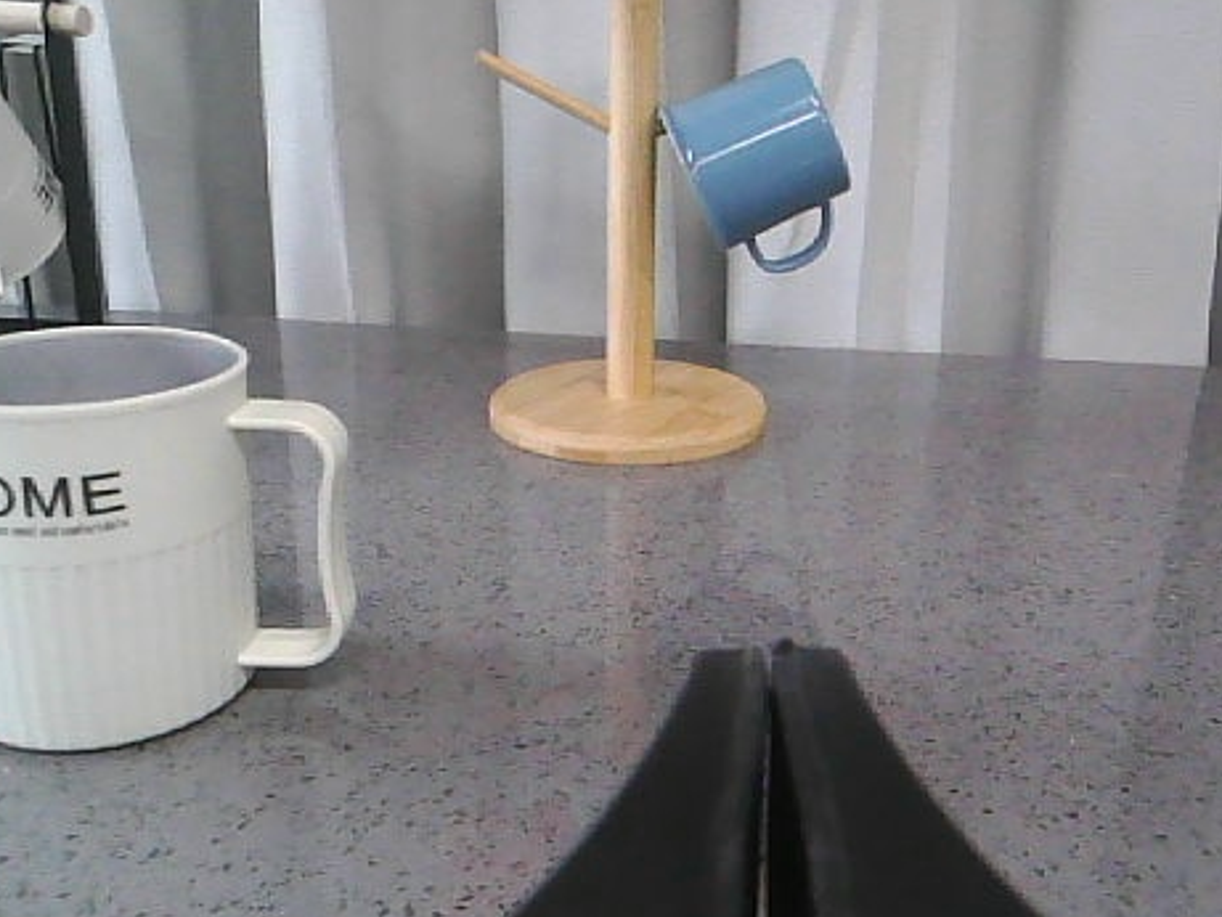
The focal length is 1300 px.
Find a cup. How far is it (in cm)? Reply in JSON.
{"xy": [86, 470], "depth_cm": 31.9}
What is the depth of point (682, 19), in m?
0.735
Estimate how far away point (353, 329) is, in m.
0.745
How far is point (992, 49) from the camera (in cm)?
70.8
